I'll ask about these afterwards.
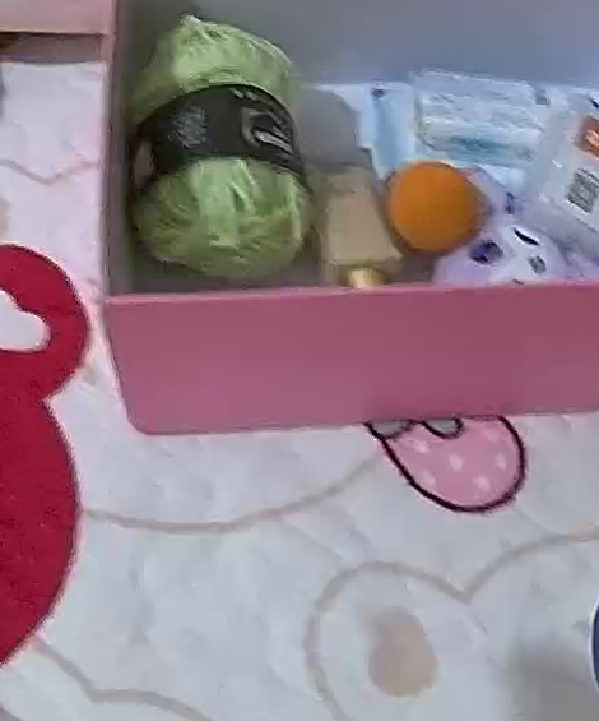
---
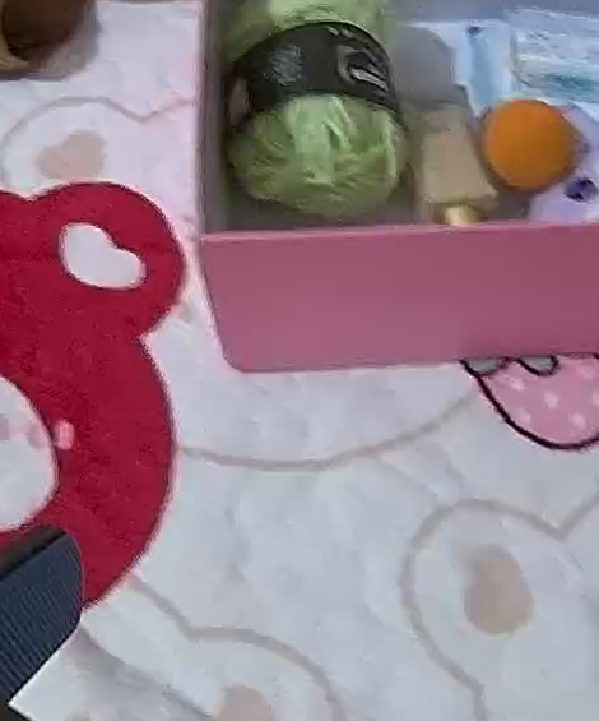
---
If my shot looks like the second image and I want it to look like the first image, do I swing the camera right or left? right
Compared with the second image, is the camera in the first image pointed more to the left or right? right
